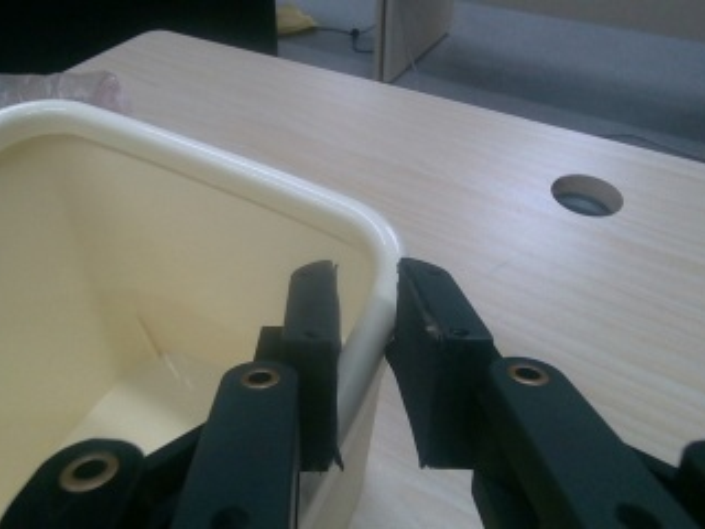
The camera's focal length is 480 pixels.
From the camera, how far is the surface at (78,283)? Report lengths in millimetres.
Depth: 204 millimeters.
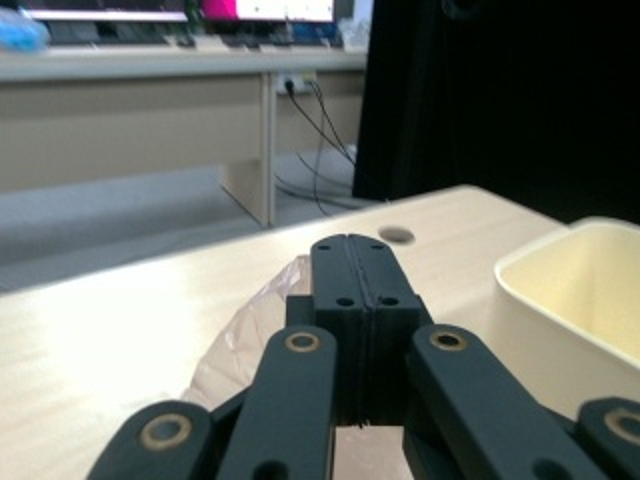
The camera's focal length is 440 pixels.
From the camera, how far is the surface at (349,191)? Report lengths in millimetres.
Depth: 2354 millimeters.
